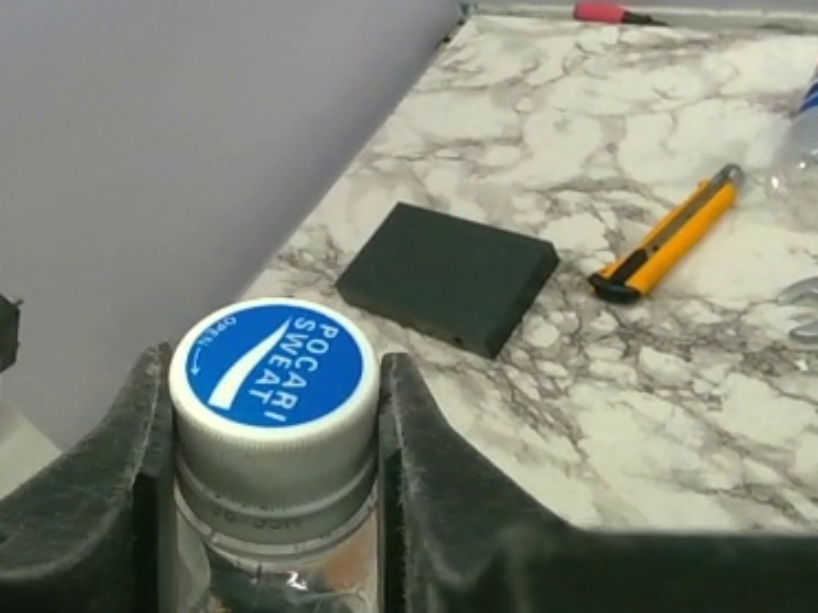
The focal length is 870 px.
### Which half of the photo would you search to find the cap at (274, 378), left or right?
left

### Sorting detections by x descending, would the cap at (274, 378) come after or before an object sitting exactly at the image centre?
after

